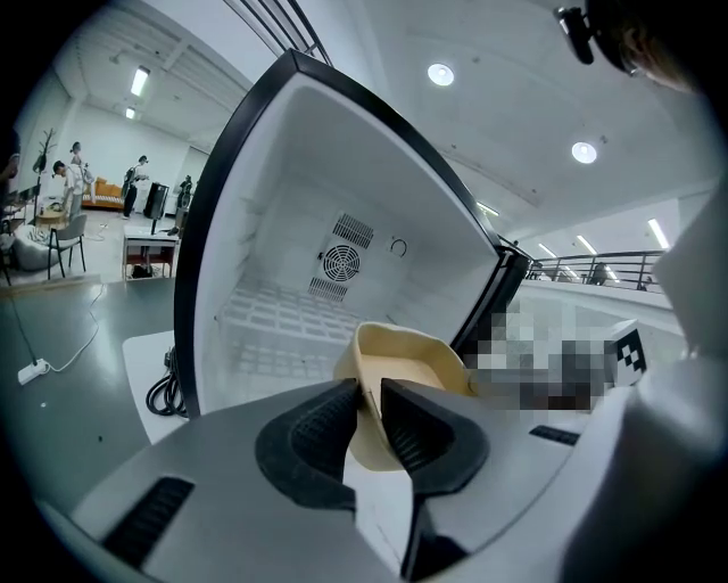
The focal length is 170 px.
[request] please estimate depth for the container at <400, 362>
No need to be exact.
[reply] Approximately 0.17 m
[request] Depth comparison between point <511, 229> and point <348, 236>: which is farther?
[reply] Point <511, 229>
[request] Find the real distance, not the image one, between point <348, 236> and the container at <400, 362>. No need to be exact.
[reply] Approximately 0.28 m
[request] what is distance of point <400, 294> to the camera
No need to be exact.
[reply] Approximately 0.44 m
